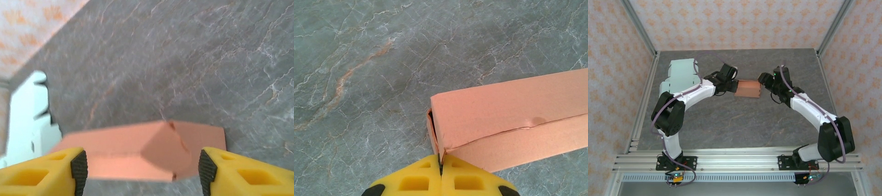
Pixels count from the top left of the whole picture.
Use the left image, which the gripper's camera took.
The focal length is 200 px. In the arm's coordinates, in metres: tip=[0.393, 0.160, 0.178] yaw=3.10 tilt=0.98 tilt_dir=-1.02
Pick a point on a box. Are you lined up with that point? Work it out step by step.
Box: at (145, 151)
Going straight down, the gripper lands at: (239, 148)
Gap right in the picture ≈ -0.021 m
Gap up in the picture ≈ 0.000 m
Picture right, in the arm's axes = (cos(yaw), sin(yaw)) = (cos(3.10), sin(3.10)) = (-0.999, 0.042)
Picture up, in the arm's axes = (-sin(yaw), cos(yaw)) = (-0.042, -0.999)
Move = gap right × picture right + gap up × picture up = -0.021 × (-0.999, 0.042) + 0.000 × (-0.042, -0.999) = (0.021, -0.001) m
Goal = tip + move = (0.393, 0.160) + (0.021, -0.001) = (0.414, 0.159) m
Length of the move = √(0.021² + (-0.001)²) = 0.021 m
Lined up (within 0.02 m)? 0.021 ≥ 0.02, so no
